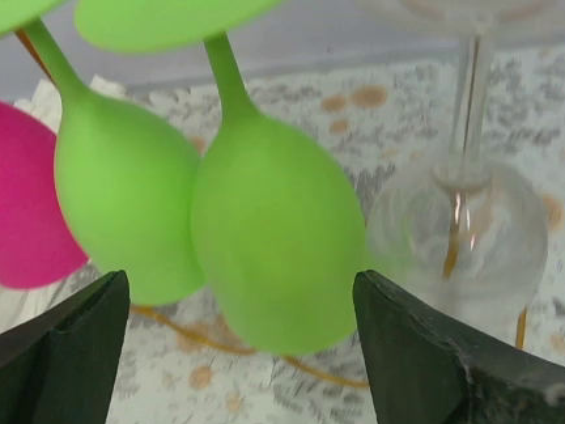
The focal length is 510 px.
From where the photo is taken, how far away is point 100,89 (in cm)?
62.1

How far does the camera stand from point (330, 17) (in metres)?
0.62

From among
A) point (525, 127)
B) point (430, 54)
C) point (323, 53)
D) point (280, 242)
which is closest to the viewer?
point (280, 242)

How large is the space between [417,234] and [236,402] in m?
0.27

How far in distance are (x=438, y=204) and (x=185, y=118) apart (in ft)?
1.61

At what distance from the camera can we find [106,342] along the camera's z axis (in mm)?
124

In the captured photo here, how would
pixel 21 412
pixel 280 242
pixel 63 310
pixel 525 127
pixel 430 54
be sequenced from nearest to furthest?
1. pixel 21 412
2. pixel 63 310
3. pixel 280 242
4. pixel 525 127
5. pixel 430 54

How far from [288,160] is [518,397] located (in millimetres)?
138

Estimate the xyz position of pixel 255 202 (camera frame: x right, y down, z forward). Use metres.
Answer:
(-0.010, -0.004, 0.191)

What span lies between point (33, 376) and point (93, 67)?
0.69 meters

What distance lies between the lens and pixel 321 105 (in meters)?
0.60

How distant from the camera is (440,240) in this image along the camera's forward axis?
192 mm

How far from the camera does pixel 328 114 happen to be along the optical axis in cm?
58.8

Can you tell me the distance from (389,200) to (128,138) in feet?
0.37

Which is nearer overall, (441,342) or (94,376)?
(441,342)

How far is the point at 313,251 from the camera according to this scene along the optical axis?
0.20 meters

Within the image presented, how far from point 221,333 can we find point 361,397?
0.429 ft

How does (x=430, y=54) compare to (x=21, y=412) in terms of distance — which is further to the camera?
(x=430, y=54)

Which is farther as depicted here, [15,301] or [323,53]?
[323,53]

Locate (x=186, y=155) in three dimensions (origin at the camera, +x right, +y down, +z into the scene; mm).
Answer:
(-45, -27, 237)

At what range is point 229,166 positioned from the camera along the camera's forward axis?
0.19 meters

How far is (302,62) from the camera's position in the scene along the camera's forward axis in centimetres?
66.4

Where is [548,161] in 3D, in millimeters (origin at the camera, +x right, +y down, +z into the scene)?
(248, -47, 495)
